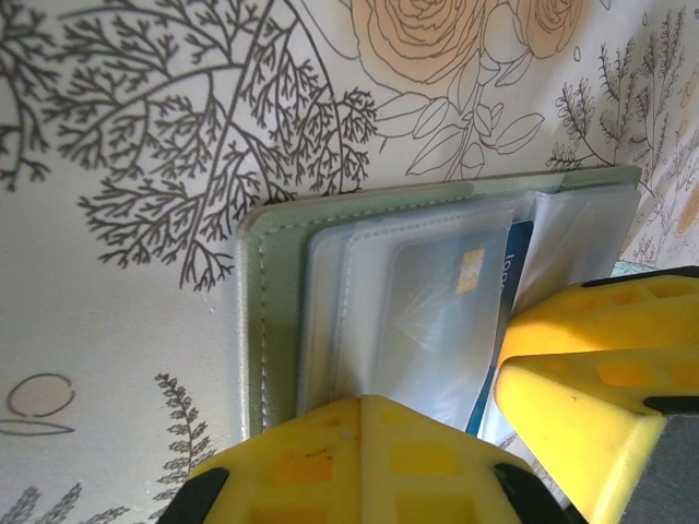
jaws-to-blue credit card translation (cm; use signs: + is left and down and forward): [-4.3, -2.9, +3.7]
